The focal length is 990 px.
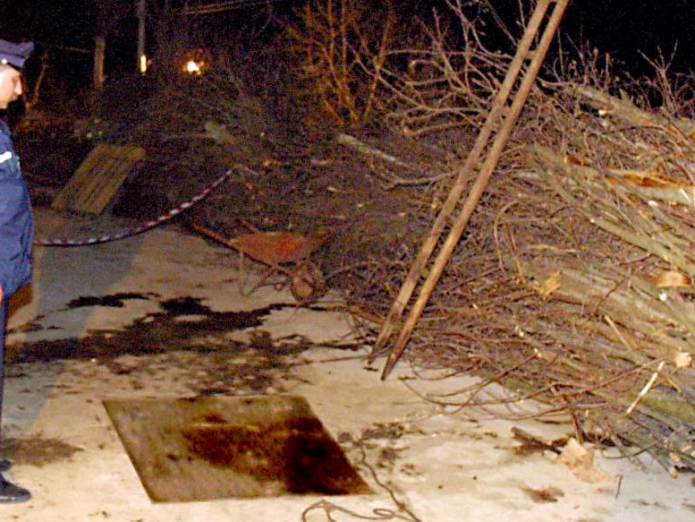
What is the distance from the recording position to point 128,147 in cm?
1598

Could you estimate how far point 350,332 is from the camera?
26.8 ft

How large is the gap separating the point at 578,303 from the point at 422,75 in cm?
747

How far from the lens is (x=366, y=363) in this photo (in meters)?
7.42

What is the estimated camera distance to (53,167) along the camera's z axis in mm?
18597

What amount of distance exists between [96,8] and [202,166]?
71.0 ft

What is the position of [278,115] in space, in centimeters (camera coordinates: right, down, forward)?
(-93, -195, 1336)

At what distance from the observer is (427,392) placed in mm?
6832

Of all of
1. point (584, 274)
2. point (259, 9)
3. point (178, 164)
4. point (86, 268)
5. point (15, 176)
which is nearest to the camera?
point (15, 176)

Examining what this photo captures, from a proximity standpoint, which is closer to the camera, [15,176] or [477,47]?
[15,176]

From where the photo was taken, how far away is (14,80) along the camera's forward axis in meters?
4.65

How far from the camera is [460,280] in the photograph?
726 centimetres

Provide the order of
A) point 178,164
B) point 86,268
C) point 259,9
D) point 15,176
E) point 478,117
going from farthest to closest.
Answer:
point 259,9 → point 178,164 → point 86,268 → point 478,117 → point 15,176

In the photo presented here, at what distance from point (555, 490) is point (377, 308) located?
127 inches

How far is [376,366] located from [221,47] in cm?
1362

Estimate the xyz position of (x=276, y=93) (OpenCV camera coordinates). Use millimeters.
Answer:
(-999, -2366, 14042)

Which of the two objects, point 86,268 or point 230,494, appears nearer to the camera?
point 230,494

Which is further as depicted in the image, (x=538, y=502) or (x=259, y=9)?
(x=259, y=9)

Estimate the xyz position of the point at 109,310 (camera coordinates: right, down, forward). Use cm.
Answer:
(-203, 42, 851)

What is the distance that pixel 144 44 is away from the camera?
1314 inches

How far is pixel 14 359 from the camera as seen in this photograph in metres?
6.92

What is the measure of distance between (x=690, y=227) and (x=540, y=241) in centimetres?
117

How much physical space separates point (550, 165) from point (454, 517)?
2.79 metres
